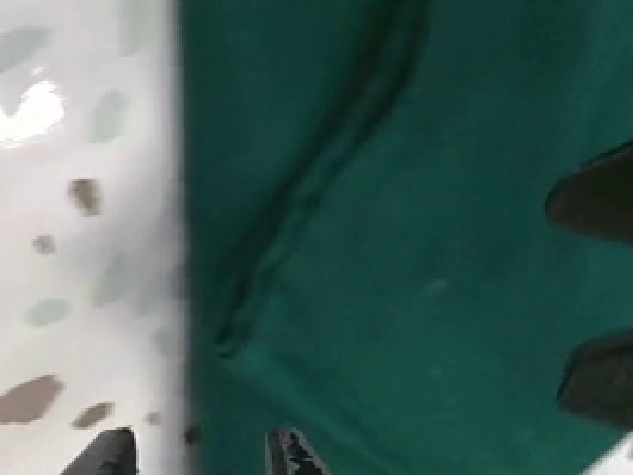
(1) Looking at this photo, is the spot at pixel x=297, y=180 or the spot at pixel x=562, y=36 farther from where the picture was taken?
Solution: the spot at pixel x=562, y=36
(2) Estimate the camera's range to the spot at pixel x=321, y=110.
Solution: about 0.231 metres
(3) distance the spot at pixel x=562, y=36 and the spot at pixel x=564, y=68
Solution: about 0.010 metres
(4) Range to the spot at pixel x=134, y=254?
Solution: about 0.220 metres
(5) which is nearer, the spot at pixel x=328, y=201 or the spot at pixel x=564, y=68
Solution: the spot at pixel x=328, y=201
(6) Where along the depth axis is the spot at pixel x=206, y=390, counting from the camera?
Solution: about 0.251 metres
